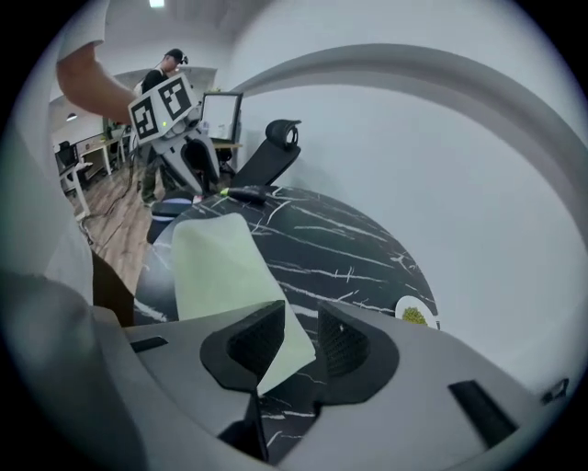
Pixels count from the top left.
the point at (322, 125) distance from viewpoint - 30.1 inches.
the point at (266, 346) camera depth - 3.3 inches.
the point at (266, 346)–the point at (257, 258) distance - 8.4 inches.
d(the point at (387, 195), the point at (322, 125)) - 24.2 inches.
sensor-to-point at (224, 112) distance - 35.2 inches.
